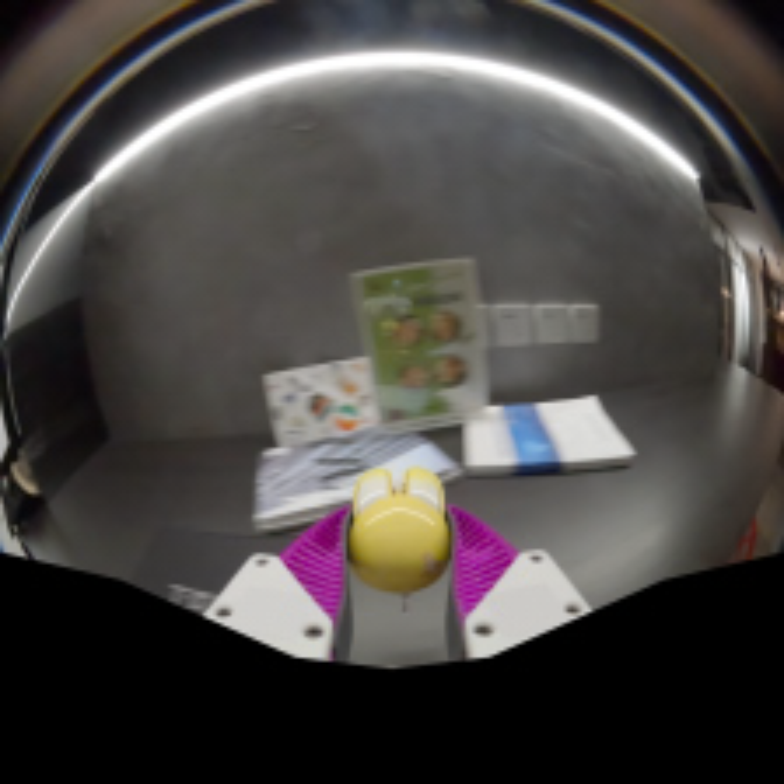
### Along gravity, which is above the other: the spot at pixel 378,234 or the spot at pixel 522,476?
The spot at pixel 378,234 is higher.

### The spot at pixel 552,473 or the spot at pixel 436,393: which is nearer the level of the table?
It's the spot at pixel 552,473.

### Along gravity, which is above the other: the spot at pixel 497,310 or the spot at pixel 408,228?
It's the spot at pixel 408,228.

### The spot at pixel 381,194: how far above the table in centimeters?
Its height is 48.6 cm.

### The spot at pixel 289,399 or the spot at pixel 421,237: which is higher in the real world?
The spot at pixel 421,237 is higher.

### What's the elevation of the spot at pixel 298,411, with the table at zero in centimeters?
It's 6.6 cm up.

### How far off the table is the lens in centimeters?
It's 28.8 cm up.

